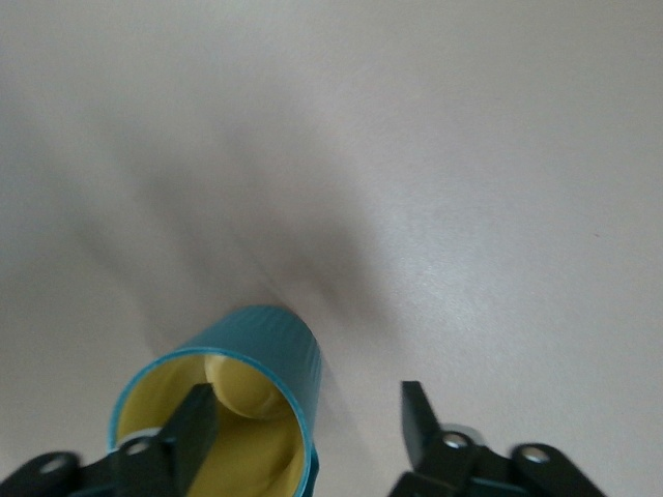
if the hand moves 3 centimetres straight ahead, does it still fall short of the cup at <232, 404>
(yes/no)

Yes.

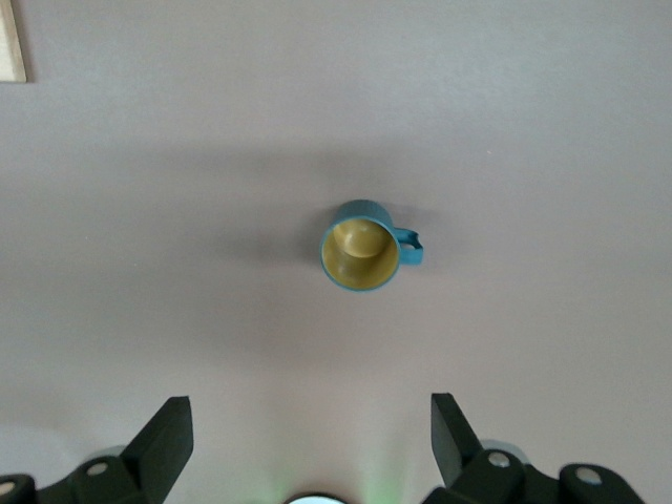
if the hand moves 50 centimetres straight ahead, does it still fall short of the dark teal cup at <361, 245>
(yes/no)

No.

